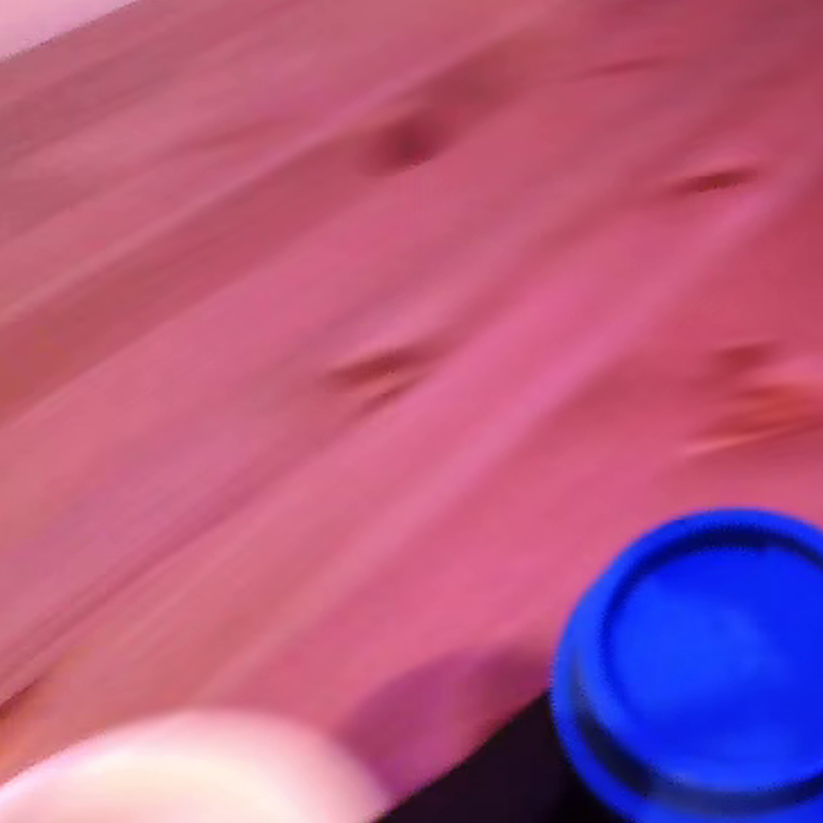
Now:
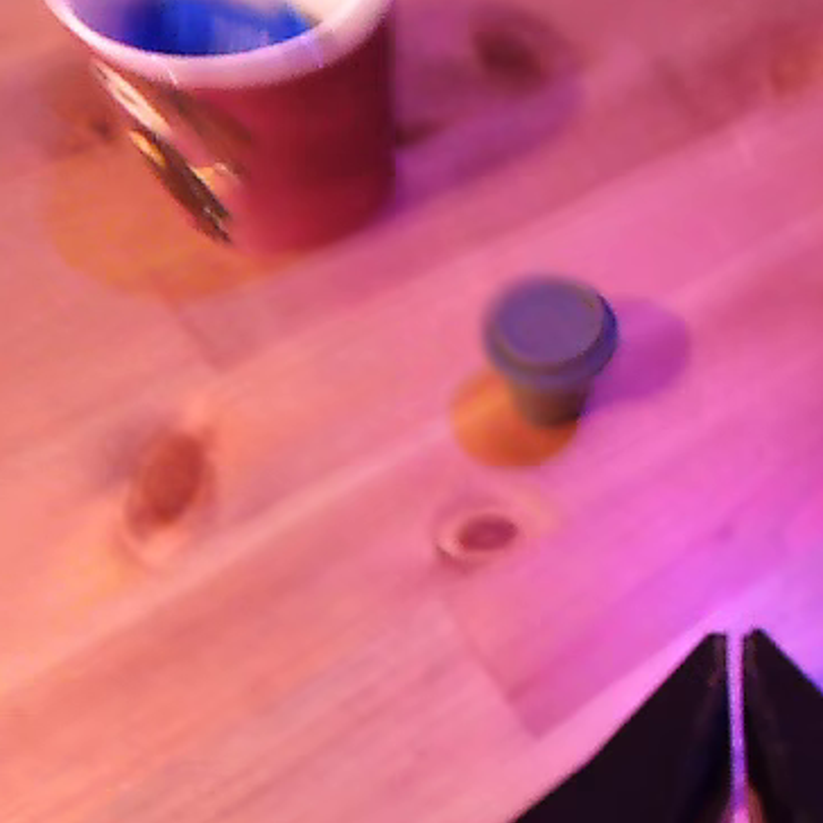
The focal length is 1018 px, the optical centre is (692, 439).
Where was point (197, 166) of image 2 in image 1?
out of view
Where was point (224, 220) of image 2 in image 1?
out of view
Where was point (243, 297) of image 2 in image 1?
out of view
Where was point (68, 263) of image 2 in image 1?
out of view
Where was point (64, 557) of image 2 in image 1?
out of view
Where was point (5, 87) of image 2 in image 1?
out of view
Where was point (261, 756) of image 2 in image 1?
out of view
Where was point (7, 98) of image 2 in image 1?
out of view
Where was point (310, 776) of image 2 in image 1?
out of view
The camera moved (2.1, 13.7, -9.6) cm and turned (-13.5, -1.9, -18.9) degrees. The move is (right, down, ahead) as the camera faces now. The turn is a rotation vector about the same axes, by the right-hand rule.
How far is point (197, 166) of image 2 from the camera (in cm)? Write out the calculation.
In image 1: out of view, so can't triangulate
Depth by eye ≈ 27.3 cm
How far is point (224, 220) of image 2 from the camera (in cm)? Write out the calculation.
In image 1: out of view, so can't triangulate
Depth by eye ≈ 29.5 cm
